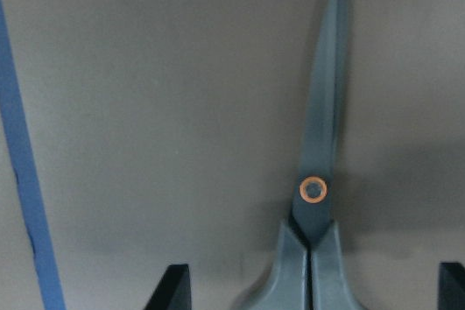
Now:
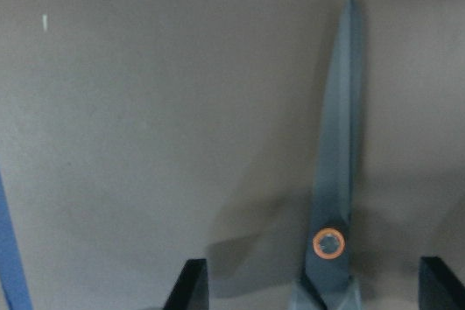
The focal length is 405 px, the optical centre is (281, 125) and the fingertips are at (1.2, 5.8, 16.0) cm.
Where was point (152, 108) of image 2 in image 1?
[163, 67]
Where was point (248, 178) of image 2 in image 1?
[244, 132]
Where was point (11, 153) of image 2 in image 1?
[38, 104]
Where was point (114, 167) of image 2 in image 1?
[127, 119]
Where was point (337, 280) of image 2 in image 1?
[319, 221]
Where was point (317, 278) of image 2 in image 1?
[302, 218]
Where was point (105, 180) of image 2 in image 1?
[119, 132]
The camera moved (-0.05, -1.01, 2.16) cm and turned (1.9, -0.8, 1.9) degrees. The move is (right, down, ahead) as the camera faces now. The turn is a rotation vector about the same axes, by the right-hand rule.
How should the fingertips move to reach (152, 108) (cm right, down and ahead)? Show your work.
Match in image 1: (163, 67)
Lens distortion: small
Without the rotation = (163, 67) rotated by (-1.9, 0.8, -1.9) degrees = (168, 85)
Shift in y = 85 - 108 = -23 px
Pixels from centre = 85 - 125 = -40 px
Depth = (focal length * move down - pixels from centre * move ahead) / shift = (405 * (-1.01) - (-40) * 2.16) / (-23) = (-409.05 - (-86.4)) / (-23) = -322.65 / (-23) = 14.0 cm
Right of the camera = (x - centre x) * depth / focal length = (152 - 281) * 14.0 / 405 = -4.5 cm
Down from the camera = (y - centre y) * depth / focal length = (108 - 125) * 14.0 / 405 = -0.6 cm
From the fingertips = (right, down, depth) - fingertips = (-4.5, -0.6, 14.0) - (1.2, 5.8, 16.0) = (-5.7, -6.4, -2.0) cm
If I closed now, would that point be between the fingertips? no
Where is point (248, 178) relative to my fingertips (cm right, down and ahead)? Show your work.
Match in image 1: (244, 132)
Lens distortion: small
Without the rotation = (244, 132) rotated by (-1.9, 0.8, -1.9) degrees = (250, 147)
Shift in y = 147 - 178 = -31 px
Pixels from centre = 147 - 125 = 22 px
Depth = (focal length * move down - pixels from centre * move ahead) / shift = (405 * (-1.01) - 22 * 2.16) / (-31) = (-409.05 - 47.52) / (-31) = -456.57 / (-31) = 14.7 cm
Right of the camera = (x - centre x) * depth / focal length = (248 - 281) * 14.7 / 405 = -1.2 cm
Down from the camera = (y - centre y) * depth / focal length = (178 - 125) * 14.7 / 405 = 1.9 cm
From the fingertips = (right, down, depth) - fingertips = (-1.2, 1.9, 14.7) - (1.2, 5.8, 16.0) = (-2.4, -3.9, -1.3) cm
If I closed now, would that point be between the fingertips? no
